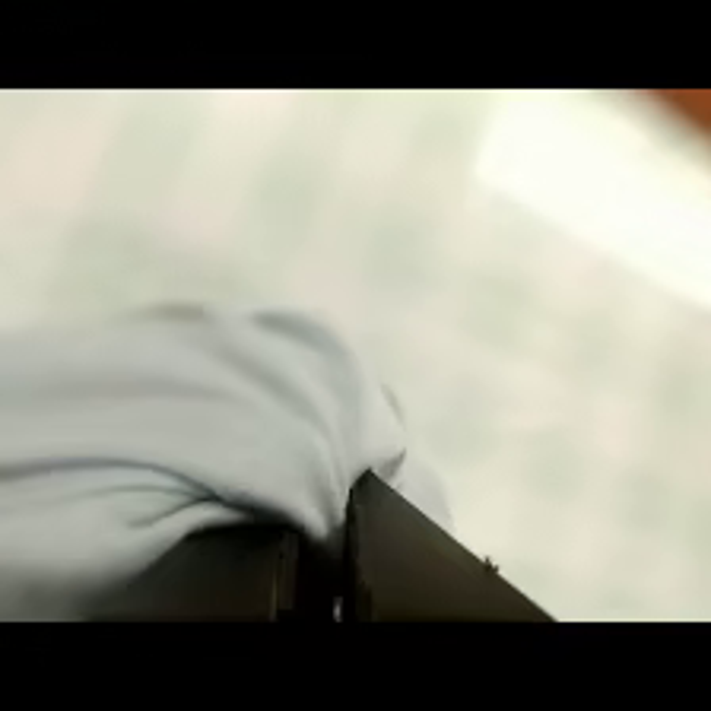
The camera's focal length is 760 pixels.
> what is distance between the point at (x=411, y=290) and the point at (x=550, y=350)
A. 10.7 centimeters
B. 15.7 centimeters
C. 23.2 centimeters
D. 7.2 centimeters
A. 10.7 centimeters
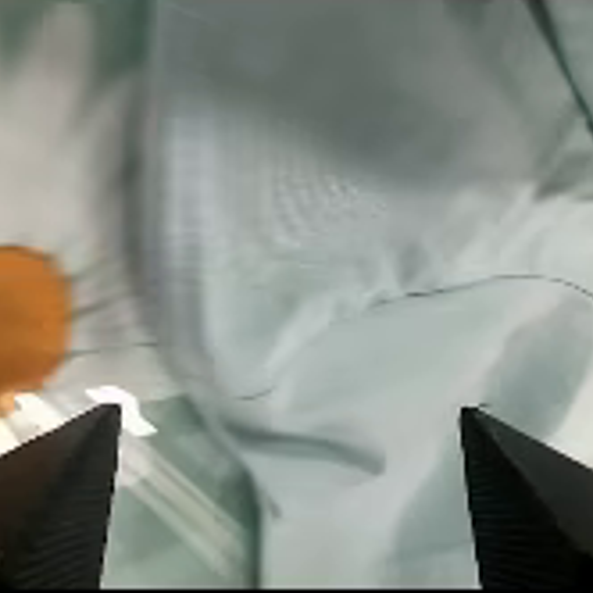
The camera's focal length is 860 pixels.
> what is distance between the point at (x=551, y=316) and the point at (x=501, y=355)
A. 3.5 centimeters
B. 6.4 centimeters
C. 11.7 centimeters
A. 3.5 centimeters
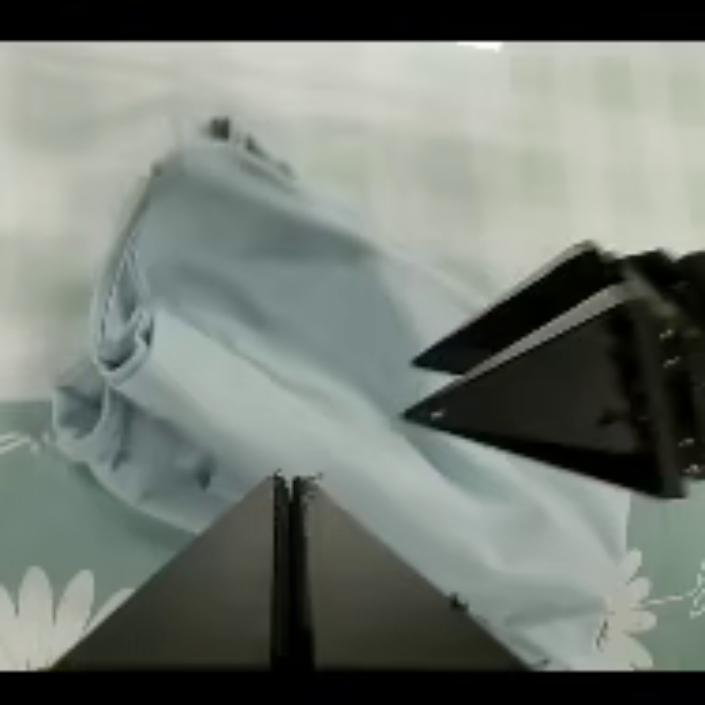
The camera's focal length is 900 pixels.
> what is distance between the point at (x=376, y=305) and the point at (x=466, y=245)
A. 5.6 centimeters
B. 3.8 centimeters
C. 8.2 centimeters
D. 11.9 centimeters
C. 8.2 centimeters
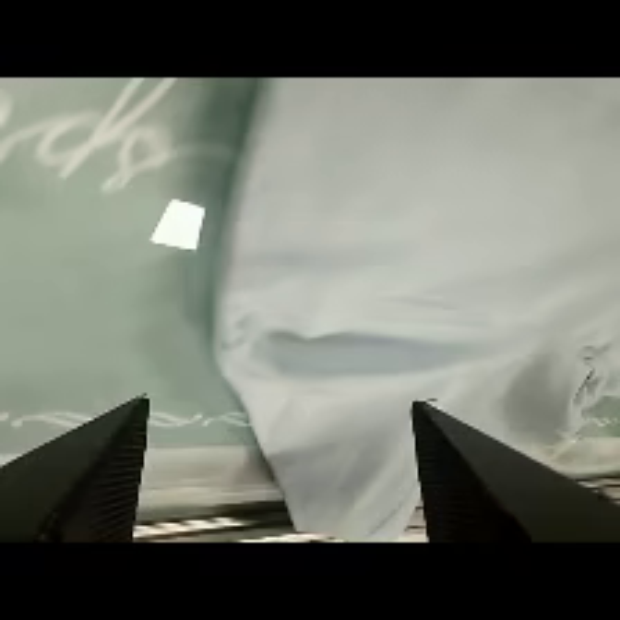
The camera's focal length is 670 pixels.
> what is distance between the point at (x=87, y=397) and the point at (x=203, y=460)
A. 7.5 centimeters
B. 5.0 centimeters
A. 7.5 centimeters
